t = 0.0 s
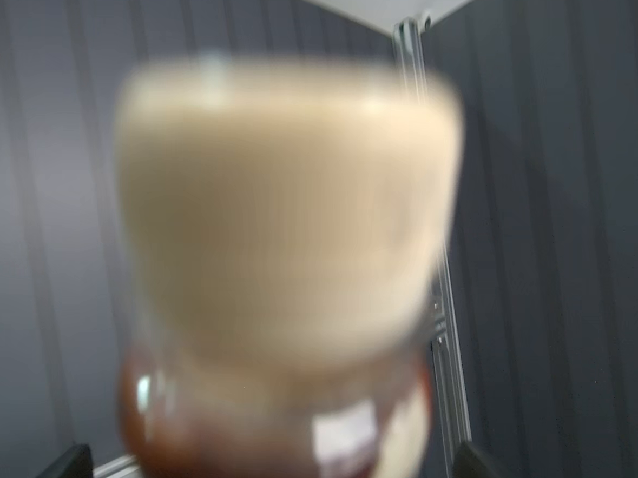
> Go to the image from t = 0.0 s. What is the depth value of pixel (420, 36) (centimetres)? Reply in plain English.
It's about 67 cm away.
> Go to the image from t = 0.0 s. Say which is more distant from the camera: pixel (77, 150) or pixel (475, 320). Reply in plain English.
Probably pixel (475, 320).
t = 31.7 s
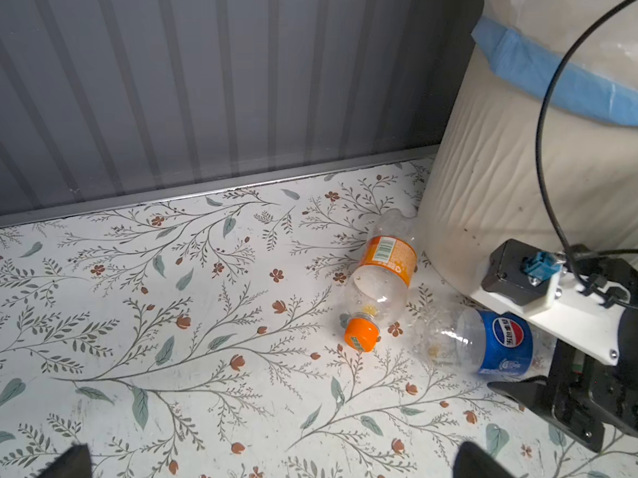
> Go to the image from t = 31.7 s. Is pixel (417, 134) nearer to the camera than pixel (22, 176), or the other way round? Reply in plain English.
That would be pixel (22, 176).
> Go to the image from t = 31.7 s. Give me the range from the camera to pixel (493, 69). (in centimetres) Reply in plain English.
It's 30 cm away.
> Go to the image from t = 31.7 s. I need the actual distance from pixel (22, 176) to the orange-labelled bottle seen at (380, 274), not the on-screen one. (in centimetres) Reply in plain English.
About 46 cm apart.
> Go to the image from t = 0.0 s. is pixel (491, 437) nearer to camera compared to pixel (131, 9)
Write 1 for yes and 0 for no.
0
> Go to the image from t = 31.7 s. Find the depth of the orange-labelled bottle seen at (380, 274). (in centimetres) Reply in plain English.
The camera is 37 cm from the orange-labelled bottle seen at (380, 274).
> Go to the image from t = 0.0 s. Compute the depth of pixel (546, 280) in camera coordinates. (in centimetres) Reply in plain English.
Its depth is about 58 cm.
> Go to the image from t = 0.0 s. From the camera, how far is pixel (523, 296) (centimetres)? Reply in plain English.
61 cm or so.
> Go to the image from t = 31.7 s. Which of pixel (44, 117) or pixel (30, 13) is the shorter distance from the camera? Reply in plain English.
That would be pixel (30, 13).
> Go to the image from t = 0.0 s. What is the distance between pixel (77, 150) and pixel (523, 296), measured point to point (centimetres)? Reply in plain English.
About 63 cm apart.
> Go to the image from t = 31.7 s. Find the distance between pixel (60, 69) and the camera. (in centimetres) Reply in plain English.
About 37 cm.
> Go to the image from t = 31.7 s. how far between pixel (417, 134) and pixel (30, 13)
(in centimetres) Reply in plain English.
I get 52 cm.
